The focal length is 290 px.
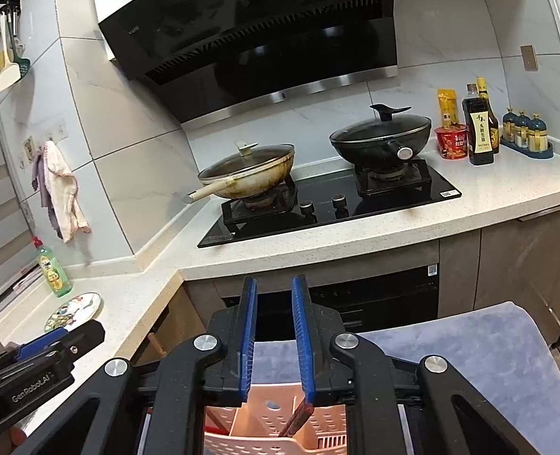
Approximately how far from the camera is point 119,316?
60.1cm

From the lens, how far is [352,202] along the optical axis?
2.696ft

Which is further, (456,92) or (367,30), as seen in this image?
(456,92)

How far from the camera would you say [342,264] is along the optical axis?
68.5 centimetres

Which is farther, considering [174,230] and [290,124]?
[290,124]

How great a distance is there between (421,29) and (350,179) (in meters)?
0.693

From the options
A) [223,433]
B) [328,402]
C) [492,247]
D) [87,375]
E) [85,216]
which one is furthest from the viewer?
[85,216]

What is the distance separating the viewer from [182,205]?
1.091 m

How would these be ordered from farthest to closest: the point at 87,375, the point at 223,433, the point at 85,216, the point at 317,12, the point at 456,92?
the point at 456,92, the point at 85,216, the point at 317,12, the point at 87,375, the point at 223,433

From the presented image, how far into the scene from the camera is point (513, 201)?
1.800 feet

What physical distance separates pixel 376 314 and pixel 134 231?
0.738 metres

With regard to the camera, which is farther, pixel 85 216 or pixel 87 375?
pixel 85 216

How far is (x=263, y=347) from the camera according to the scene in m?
0.509

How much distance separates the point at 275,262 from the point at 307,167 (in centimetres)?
58.1

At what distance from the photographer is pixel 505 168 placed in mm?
710

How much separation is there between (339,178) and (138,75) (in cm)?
79.2

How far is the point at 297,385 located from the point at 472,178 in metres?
0.781

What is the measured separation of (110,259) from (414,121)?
3.281 ft

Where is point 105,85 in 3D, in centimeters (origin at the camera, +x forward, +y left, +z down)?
(71.8, 54.7, -44.0)

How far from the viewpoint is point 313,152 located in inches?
45.47

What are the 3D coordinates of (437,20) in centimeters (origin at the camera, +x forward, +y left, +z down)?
(82.0, -64.0, -81.4)

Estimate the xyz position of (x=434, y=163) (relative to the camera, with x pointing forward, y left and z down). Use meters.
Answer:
(0.914, -0.549, -0.219)

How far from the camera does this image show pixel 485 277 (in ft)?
2.116
